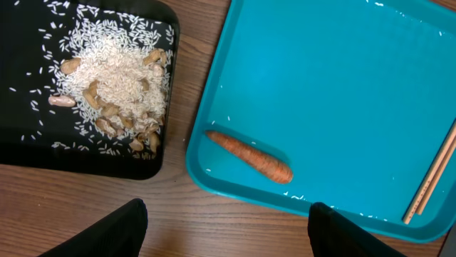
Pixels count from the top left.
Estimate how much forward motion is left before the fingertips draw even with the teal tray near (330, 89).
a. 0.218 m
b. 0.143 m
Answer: a. 0.218 m
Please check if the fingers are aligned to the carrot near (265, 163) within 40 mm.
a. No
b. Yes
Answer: a. No
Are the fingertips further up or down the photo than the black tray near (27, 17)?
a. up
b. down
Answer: b. down
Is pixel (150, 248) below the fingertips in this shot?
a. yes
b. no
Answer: a. yes
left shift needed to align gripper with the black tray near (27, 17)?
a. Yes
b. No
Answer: a. Yes
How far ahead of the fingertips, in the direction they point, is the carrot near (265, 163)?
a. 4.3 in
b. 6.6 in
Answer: b. 6.6 in
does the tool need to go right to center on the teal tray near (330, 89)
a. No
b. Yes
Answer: b. Yes
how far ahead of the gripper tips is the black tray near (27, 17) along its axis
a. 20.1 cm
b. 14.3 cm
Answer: a. 20.1 cm
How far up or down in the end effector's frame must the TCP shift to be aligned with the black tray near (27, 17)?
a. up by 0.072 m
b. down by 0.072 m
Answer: a. up by 0.072 m
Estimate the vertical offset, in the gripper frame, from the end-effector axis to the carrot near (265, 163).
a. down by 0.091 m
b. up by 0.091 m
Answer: a. down by 0.091 m
